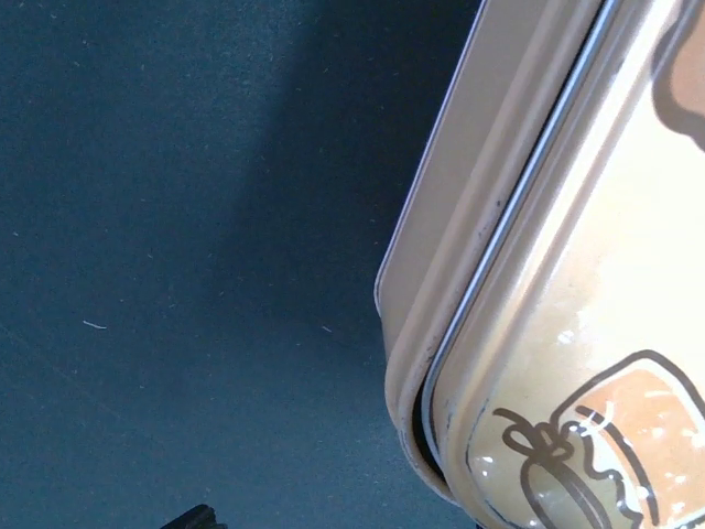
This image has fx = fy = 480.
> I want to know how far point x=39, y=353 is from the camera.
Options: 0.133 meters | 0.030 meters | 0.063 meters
0.133 meters
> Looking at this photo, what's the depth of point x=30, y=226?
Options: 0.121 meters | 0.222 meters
0.121 meters
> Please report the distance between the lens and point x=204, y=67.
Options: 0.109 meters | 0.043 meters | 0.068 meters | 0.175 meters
0.109 meters
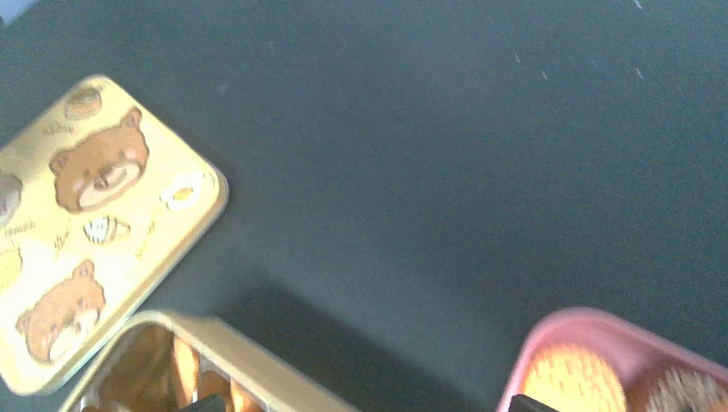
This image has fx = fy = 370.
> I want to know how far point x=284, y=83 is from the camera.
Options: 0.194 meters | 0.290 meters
0.290 meters
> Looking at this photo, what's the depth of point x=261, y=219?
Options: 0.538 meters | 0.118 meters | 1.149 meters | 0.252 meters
0.252 meters
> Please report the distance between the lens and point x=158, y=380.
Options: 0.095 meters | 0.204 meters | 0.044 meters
0.204 meters
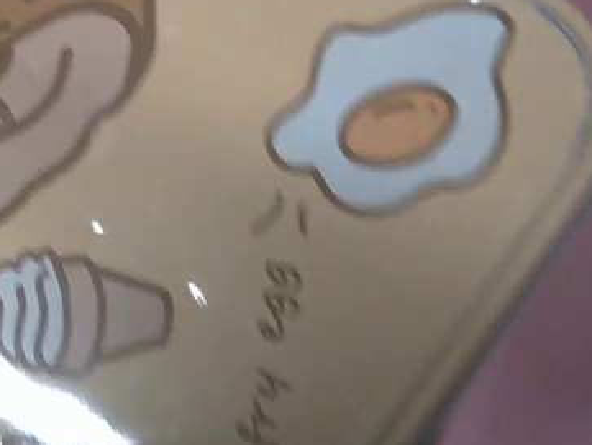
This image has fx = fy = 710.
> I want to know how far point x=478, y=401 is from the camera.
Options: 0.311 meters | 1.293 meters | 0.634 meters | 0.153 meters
0.153 meters
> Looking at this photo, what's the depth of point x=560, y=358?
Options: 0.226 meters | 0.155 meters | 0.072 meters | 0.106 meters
0.155 meters
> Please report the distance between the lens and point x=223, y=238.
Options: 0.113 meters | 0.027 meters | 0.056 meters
0.113 meters
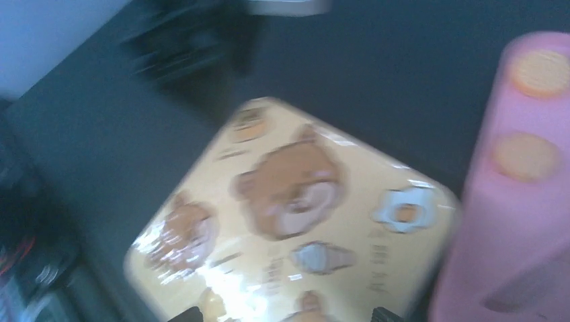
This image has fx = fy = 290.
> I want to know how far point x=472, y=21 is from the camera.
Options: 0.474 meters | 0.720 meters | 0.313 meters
0.313 meters
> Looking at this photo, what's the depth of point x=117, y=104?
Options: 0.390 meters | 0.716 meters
0.390 meters
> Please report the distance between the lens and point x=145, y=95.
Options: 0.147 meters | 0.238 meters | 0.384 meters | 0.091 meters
0.384 meters
